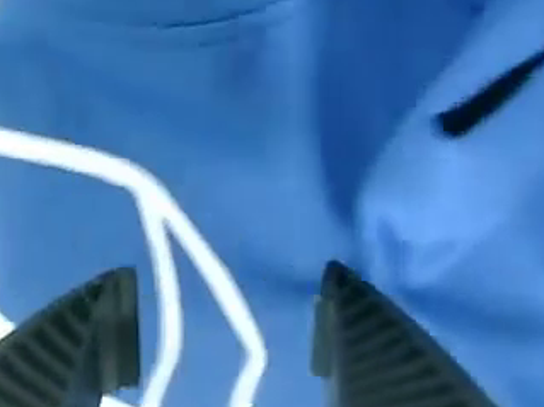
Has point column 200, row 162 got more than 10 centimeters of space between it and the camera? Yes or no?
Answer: yes
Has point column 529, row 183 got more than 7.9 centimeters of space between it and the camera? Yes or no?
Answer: yes
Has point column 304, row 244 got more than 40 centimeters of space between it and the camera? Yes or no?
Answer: no
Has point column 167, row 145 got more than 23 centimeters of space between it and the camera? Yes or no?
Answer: no
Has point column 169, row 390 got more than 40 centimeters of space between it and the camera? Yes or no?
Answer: no
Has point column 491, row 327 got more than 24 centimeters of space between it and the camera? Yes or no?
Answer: no
